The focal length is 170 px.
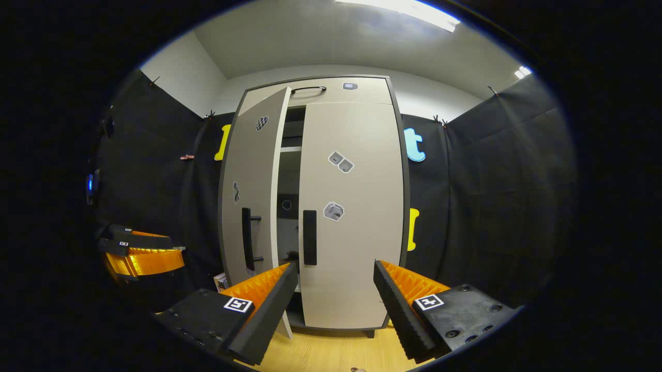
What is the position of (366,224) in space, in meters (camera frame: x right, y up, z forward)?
(0.079, -0.089, 0.366)

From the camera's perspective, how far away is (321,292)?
1.175ft

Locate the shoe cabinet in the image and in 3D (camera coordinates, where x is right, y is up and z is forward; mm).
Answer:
(351,206), at (46, -43, 374)

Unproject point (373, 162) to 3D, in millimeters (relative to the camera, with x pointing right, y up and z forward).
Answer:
(100, 76, 383)

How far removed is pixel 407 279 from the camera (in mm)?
96

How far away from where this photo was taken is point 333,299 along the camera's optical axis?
0.353 meters

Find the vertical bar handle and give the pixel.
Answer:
(247,240)

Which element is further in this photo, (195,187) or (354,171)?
(195,187)

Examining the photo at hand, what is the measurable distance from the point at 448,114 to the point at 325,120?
1.451m

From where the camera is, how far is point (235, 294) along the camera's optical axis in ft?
0.243

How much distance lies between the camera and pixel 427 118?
1099 millimetres

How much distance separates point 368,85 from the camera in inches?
17.14

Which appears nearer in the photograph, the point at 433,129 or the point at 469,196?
the point at 469,196

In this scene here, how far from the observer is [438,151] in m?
0.999

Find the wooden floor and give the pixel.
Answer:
(331, 351)

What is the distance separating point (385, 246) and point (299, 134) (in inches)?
24.38

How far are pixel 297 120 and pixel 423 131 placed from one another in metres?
0.971

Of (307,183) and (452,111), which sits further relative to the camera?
(452,111)

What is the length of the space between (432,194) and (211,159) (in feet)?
4.749

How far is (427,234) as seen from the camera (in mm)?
927
